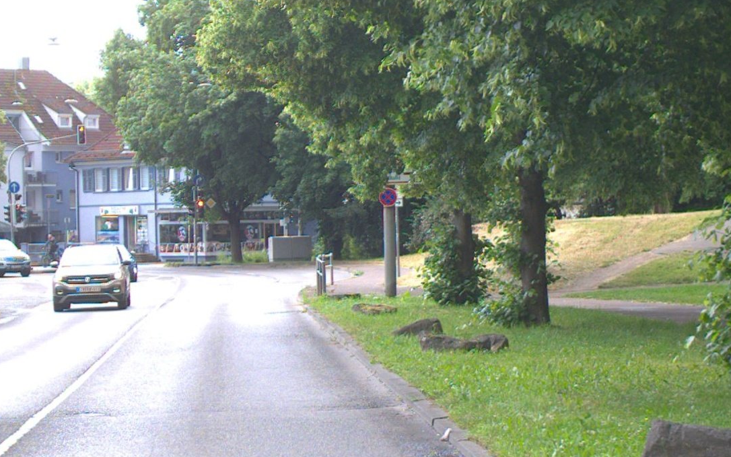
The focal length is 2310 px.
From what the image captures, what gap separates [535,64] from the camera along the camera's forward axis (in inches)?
702

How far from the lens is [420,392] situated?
72.3ft

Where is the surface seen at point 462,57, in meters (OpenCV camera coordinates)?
(0.77, -1.35, 18.47)

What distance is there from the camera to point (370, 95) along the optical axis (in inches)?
1209

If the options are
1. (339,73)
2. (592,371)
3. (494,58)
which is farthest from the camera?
(339,73)

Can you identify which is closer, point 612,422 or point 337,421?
point 612,422

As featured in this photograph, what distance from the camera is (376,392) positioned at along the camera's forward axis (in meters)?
23.3

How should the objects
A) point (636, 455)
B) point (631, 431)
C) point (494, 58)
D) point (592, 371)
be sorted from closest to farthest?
1. point (636, 455)
2. point (631, 431)
3. point (494, 58)
4. point (592, 371)

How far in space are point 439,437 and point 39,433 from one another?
3.26 metres

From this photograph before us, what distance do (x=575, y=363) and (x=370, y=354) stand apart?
6.32 metres

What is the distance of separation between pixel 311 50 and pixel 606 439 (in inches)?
635

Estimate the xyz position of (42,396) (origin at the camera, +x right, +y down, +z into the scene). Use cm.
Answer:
(-329, 170, 2337)

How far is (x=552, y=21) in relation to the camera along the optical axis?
16.7 m

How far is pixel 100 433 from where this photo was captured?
18.5 m

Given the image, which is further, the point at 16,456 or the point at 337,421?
the point at 337,421

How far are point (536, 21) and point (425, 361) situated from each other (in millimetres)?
9065

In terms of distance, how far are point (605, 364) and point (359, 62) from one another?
755 cm

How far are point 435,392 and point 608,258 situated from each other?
40.7m

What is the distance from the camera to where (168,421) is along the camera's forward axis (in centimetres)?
1941

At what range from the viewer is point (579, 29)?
641 inches

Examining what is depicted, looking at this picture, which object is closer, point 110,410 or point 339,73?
point 110,410

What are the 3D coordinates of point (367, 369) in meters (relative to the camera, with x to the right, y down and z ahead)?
(0.03, 1.65, 27.15)

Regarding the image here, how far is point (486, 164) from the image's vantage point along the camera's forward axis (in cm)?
3545
